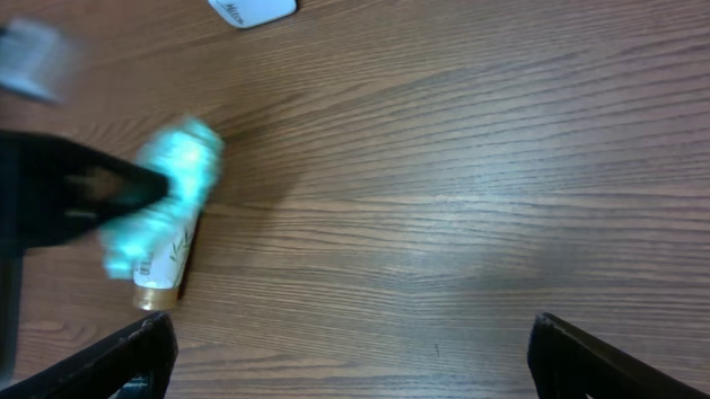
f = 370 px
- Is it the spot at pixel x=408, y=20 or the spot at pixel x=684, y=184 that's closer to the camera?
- the spot at pixel x=684, y=184
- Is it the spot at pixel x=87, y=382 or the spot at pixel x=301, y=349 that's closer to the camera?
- the spot at pixel x=87, y=382
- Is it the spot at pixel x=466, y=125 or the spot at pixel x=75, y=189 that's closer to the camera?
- the spot at pixel x=75, y=189
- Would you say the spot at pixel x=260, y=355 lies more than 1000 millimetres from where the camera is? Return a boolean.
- false
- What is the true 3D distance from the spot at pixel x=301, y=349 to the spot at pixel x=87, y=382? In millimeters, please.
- 345 millimetres
